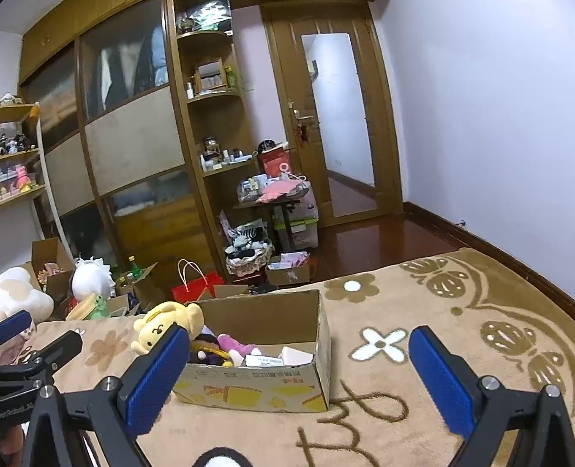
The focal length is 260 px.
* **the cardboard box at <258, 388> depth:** 27.6 centimeters.
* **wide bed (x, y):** Not found.
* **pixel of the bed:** Bed not found.
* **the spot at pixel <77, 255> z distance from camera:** 151.9 centimeters.
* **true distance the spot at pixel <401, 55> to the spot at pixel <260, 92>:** 114.8 centimeters.
